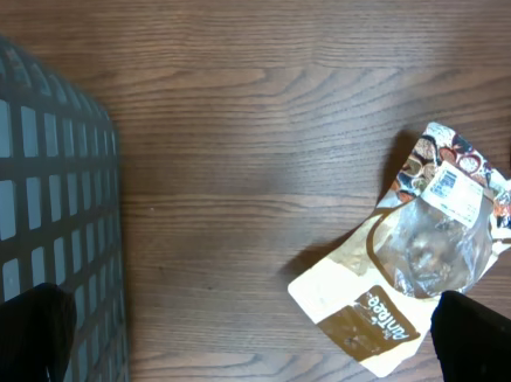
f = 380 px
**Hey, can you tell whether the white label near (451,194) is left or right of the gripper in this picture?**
Right

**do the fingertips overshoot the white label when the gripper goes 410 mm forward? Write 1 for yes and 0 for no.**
1

